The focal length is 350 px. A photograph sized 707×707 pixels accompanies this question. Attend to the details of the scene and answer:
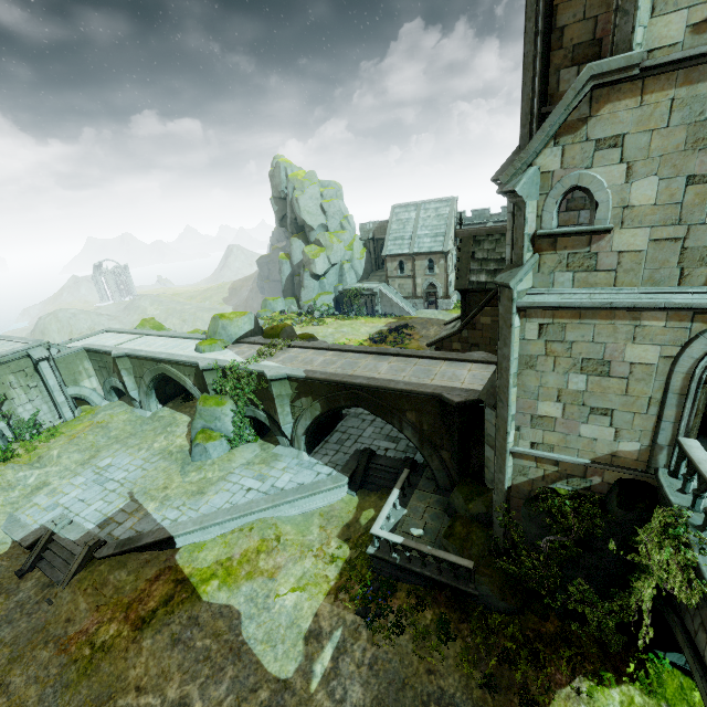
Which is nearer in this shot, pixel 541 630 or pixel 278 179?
pixel 541 630

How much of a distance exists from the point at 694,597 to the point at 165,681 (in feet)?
48.3

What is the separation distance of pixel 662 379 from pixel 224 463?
1890 centimetres

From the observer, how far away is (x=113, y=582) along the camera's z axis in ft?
46.8

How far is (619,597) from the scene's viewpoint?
9492 mm

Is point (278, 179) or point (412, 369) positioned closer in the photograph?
point (412, 369)

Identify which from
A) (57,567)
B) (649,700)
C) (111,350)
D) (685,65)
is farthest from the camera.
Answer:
(111,350)

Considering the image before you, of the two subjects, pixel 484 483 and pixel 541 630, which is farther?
pixel 484 483

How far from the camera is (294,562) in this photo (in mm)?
14633

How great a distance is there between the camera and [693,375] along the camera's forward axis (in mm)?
7895

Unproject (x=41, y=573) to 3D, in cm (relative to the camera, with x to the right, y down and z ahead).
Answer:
(-1359, 960, 1540)

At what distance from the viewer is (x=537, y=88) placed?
364 inches

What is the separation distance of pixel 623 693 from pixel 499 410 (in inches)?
312

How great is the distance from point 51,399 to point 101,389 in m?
3.43

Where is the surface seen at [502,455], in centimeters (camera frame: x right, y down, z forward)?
(460, 317, 1095)

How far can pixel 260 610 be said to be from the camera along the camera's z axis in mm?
13125

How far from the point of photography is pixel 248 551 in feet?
49.9

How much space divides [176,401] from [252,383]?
1191 centimetres

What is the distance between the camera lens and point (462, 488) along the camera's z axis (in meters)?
14.2

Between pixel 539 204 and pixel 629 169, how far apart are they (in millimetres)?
1694

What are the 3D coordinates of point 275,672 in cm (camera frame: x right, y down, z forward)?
(-250, 1021, 1133)

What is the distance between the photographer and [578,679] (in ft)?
31.7

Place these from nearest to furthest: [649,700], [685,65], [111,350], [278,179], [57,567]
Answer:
[685,65]
[649,700]
[57,567]
[111,350]
[278,179]
